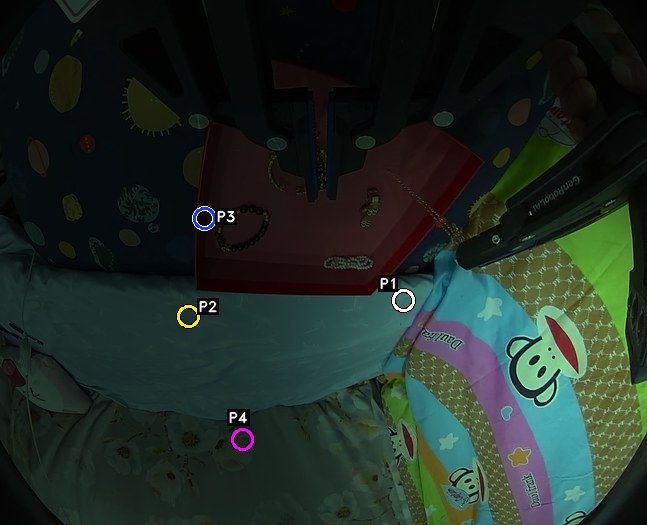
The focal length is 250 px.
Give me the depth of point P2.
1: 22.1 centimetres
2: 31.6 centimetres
2
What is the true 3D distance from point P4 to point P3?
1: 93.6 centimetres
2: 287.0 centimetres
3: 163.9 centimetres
1
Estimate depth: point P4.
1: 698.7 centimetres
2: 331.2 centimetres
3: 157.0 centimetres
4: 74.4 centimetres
4
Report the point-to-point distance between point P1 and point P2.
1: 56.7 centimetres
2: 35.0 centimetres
2
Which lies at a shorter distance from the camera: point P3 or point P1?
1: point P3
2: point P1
1
